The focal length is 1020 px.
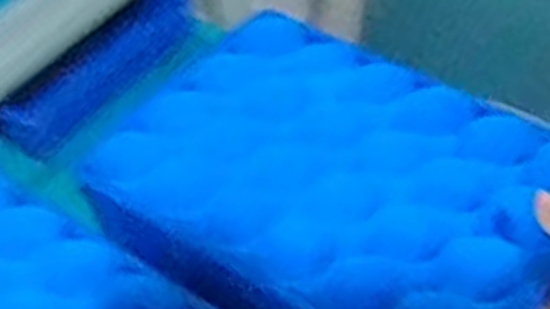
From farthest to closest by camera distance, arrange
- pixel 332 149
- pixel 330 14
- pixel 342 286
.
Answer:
pixel 330 14, pixel 332 149, pixel 342 286

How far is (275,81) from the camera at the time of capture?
922 mm

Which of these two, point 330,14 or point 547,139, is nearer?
point 547,139

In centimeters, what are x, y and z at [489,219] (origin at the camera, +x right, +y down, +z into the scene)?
(16.9, 5.1, 79.9)

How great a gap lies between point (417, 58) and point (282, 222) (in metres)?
0.708

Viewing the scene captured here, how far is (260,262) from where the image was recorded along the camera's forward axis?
78.4cm

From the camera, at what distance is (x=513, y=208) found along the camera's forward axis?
796 mm

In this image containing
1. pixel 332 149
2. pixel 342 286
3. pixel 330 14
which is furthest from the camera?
pixel 330 14

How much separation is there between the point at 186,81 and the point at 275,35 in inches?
4.00

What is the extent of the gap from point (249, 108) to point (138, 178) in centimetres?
12.0

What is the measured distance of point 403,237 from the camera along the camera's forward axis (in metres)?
0.800

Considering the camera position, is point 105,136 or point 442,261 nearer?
point 442,261

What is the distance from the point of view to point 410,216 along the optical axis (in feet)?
2.669

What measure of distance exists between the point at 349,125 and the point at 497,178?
136mm

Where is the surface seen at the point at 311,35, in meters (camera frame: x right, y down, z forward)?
(0.034, -0.112, 0.961)

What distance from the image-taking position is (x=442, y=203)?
81.5cm

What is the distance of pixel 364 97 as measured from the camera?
897mm

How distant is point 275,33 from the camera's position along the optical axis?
97.8 centimetres

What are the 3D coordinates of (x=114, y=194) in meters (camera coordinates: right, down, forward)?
(-0.134, 0.033, 0.853)

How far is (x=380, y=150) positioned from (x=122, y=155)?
21.9 centimetres

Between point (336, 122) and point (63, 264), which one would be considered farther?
point (336, 122)

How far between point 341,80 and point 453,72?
567 mm

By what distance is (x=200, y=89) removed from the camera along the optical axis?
92.7cm
